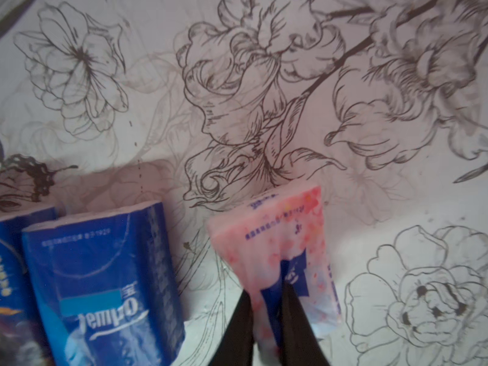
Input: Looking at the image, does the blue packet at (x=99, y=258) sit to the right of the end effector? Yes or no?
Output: No.
